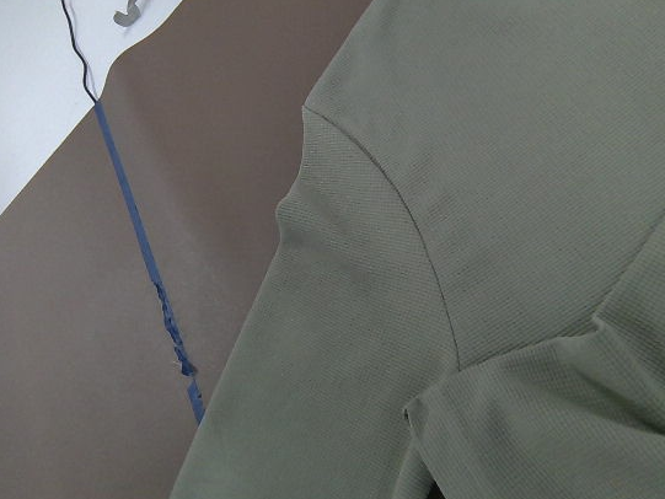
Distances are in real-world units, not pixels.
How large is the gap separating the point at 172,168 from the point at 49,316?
187 mm

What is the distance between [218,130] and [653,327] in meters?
0.31

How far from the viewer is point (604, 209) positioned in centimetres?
26.5

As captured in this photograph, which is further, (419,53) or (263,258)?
(263,258)

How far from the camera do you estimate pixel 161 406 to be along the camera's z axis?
0.41 m

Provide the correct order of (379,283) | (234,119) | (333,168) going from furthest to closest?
(234,119) → (333,168) → (379,283)

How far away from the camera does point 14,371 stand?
52.4cm

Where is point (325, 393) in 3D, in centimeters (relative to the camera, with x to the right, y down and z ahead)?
(-0.4, 8.5, 33.4)

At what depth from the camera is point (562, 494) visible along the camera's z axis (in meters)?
0.25

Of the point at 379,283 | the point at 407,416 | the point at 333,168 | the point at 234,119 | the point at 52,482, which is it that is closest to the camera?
the point at 407,416

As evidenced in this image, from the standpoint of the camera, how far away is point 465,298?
11.65 inches

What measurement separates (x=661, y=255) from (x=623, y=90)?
8.2 cm

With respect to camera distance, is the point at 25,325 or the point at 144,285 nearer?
the point at 144,285

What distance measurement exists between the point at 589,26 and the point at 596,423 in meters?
0.19

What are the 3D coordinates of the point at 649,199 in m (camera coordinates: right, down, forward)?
(0.142, -0.022, 0.255)

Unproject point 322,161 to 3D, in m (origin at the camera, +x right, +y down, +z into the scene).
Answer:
(-0.006, -0.056, 0.366)

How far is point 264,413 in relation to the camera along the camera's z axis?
13.97 inches

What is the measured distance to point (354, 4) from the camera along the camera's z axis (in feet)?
1.23

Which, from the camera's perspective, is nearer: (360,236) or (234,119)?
(360,236)

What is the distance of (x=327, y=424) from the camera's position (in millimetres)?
329

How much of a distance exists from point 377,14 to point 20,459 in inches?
18.48

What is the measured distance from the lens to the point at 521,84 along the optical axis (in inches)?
11.79

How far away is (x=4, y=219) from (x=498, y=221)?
51.5 cm
